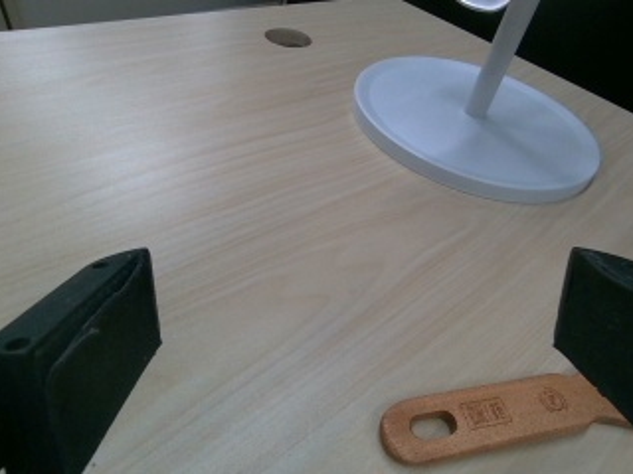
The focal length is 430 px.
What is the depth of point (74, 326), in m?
0.07
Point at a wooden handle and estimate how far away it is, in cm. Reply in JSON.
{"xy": [497, 415], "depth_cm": 17.7}
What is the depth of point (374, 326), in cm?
20.8
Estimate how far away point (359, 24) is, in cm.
50.4
